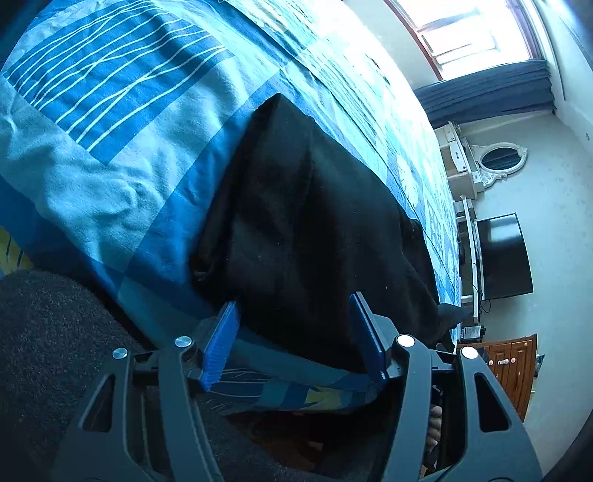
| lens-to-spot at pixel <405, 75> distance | 2201 millimeters. |
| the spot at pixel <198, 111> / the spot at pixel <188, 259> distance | 99 millimeters. |
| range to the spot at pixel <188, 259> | 112 millimeters. |
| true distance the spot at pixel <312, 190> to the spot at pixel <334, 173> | 34 millimeters. |
